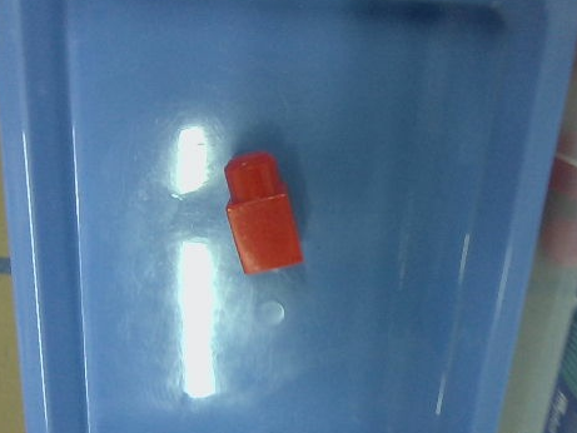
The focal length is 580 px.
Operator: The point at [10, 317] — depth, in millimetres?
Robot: Maybe 324mm.
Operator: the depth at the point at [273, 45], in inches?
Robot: About 11.4in from the camera.
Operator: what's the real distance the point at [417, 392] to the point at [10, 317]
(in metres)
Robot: It comes to 0.238m.
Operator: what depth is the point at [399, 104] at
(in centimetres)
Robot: The depth is 30.0cm.
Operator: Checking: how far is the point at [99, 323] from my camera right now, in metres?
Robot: It's 0.328m away.
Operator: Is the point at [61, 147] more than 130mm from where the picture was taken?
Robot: yes
